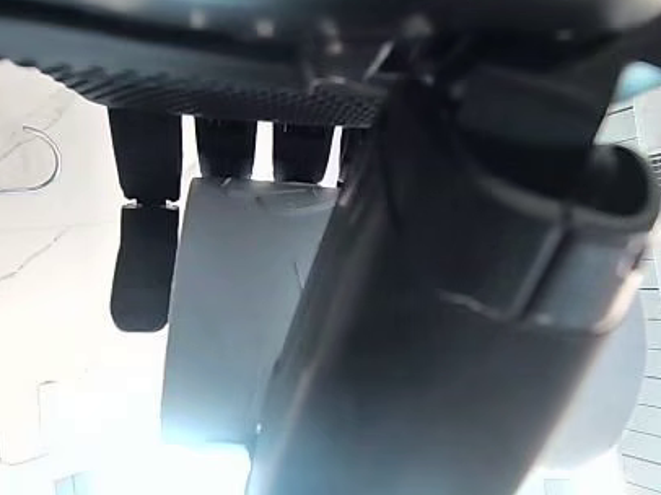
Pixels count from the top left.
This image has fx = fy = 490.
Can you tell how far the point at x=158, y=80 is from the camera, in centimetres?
6.6 cm
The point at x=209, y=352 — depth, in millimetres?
105 mm
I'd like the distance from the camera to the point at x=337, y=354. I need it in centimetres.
6.3 cm
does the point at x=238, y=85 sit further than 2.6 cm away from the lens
yep
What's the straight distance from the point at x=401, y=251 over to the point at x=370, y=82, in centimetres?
2.2 cm
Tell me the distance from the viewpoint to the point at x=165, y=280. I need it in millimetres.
127 mm
